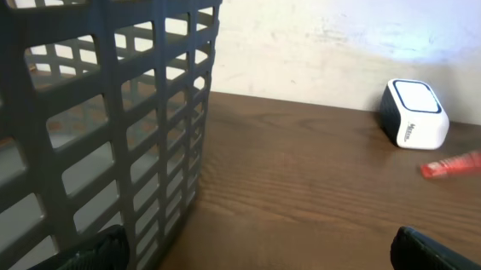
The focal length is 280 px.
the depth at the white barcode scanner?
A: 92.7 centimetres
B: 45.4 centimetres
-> B
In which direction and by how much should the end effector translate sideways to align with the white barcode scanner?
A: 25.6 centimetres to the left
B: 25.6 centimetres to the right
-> B
